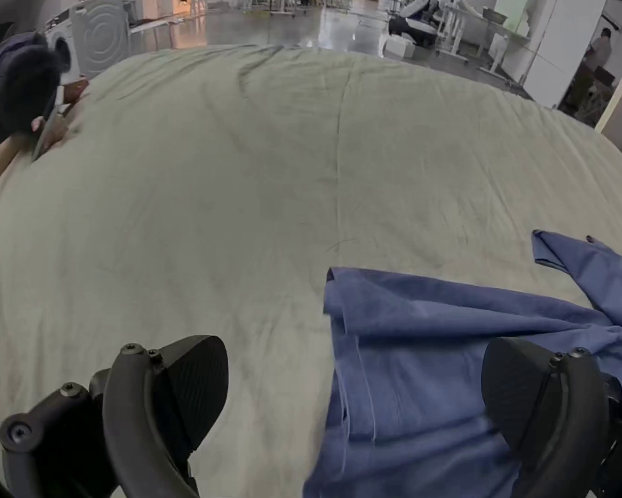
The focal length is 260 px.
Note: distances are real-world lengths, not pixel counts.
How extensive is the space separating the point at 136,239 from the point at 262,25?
4447mm

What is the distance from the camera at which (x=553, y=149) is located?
0.379m

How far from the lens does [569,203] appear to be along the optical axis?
0.280 metres

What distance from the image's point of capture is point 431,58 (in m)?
2.340

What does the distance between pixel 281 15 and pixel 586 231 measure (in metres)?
5.495

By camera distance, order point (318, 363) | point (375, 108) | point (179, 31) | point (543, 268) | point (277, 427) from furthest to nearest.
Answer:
point (179, 31) → point (375, 108) → point (543, 268) → point (318, 363) → point (277, 427)

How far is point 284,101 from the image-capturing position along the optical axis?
38.7 cm

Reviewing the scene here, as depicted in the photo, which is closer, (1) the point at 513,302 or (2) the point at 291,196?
(1) the point at 513,302

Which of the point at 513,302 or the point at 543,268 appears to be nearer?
the point at 513,302

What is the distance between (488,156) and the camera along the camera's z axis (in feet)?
1.082

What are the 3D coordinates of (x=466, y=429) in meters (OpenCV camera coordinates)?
(0.101, 0.134, 0.137)

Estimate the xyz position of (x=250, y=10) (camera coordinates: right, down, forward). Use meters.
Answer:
(-1.484, -4.669, 3.775)

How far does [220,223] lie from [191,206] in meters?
0.042

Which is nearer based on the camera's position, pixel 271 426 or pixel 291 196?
pixel 271 426

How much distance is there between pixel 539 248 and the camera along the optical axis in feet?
0.745

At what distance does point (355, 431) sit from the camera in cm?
14.3

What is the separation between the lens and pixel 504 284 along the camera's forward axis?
0.206 meters

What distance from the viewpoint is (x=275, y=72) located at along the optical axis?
18.57 inches

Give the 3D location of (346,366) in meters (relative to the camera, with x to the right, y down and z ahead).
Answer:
(0.021, 0.080, 0.168)

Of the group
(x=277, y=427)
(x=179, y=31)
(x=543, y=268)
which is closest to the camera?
(x=277, y=427)

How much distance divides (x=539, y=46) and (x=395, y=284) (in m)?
3.674

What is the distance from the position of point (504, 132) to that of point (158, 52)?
104.4 cm

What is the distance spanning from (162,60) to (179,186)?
0.630 meters
